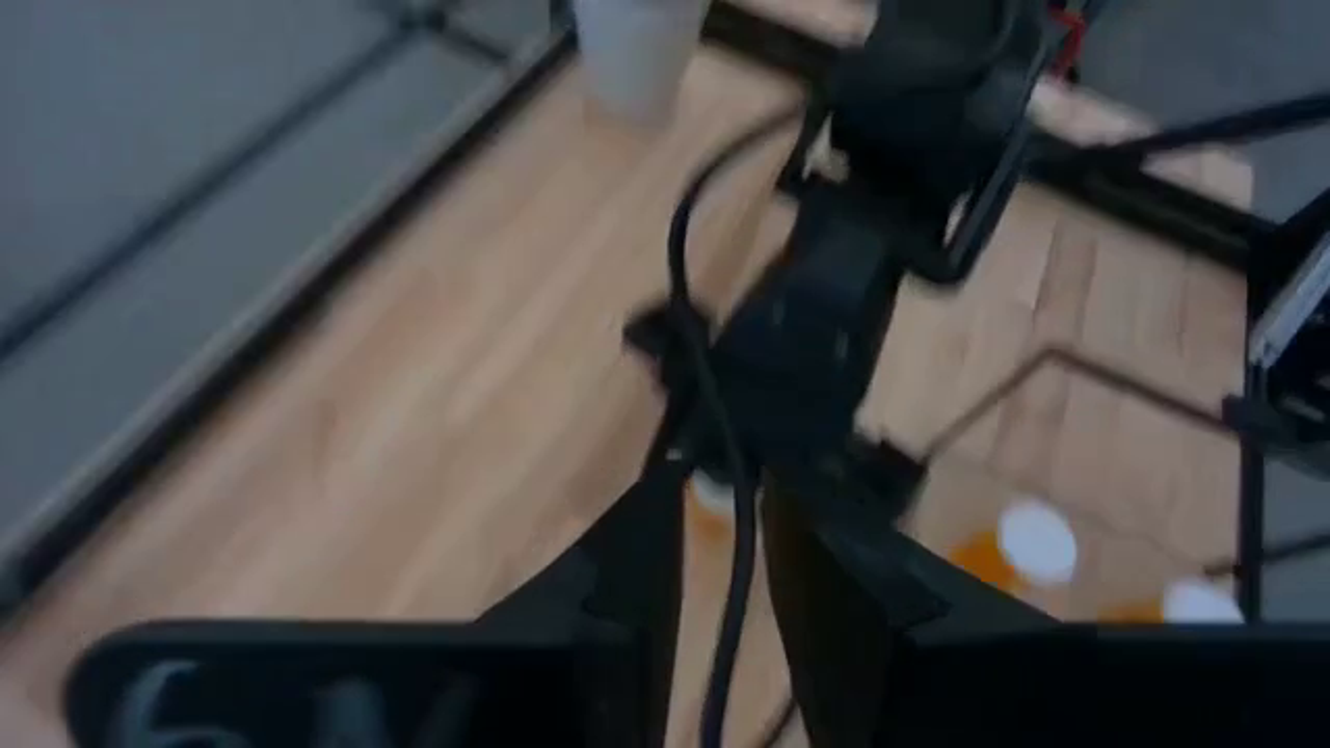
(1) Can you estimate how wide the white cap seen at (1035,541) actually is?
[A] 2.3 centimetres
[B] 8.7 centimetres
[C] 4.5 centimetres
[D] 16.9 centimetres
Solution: [C] 4.5 centimetres
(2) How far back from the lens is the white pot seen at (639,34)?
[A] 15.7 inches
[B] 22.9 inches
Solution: [B] 22.9 inches
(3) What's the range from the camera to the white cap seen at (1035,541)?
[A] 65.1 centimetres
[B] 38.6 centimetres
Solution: [B] 38.6 centimetres
